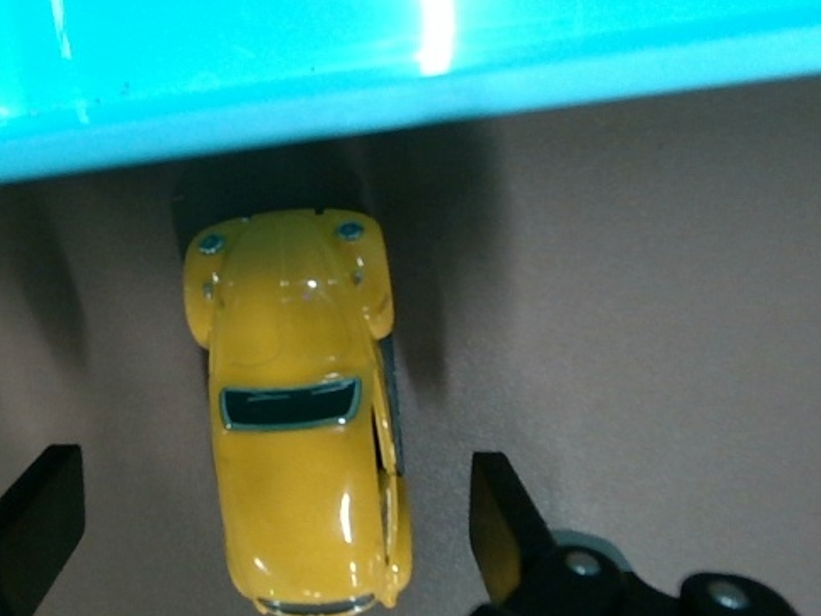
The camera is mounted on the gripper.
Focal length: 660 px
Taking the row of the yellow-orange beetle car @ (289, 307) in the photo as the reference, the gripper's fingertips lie below it.
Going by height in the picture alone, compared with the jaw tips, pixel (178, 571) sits lower.
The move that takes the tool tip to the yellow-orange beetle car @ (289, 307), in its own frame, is 0 cm right, 5 cm up and 2 cm back.
